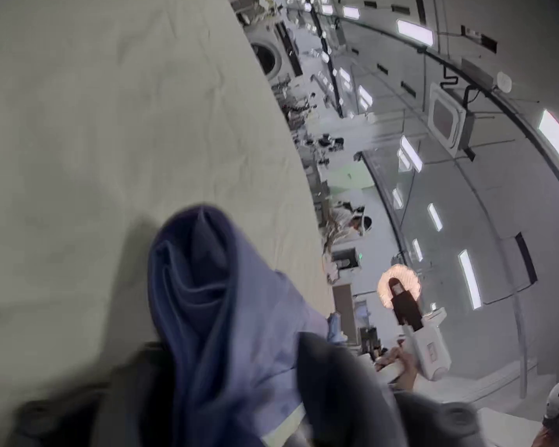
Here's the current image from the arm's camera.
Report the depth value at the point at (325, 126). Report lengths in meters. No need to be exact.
7.20 m
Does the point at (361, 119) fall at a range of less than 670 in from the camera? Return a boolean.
True
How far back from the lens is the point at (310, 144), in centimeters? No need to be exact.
527 cm
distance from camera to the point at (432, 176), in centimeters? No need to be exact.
719 cm
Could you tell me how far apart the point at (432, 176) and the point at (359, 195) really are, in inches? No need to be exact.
163 in
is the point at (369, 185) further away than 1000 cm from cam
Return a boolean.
False
